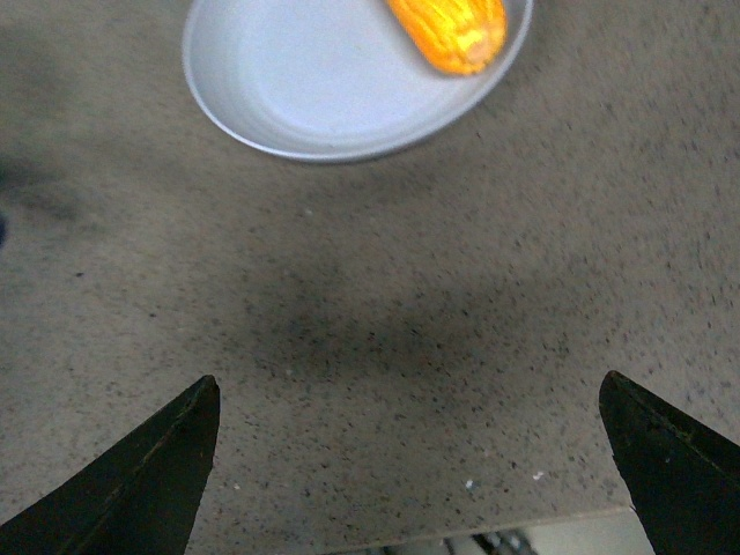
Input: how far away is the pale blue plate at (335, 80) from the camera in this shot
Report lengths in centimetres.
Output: 30.0cm.
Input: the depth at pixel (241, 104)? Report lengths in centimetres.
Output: 30.2cm.
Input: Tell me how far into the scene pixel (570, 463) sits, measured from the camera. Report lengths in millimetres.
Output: 210mm.
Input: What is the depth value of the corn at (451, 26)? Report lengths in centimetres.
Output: 24.8cm.
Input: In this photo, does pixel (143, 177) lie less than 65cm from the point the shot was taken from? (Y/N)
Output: Y.
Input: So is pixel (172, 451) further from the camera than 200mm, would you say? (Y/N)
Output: N.
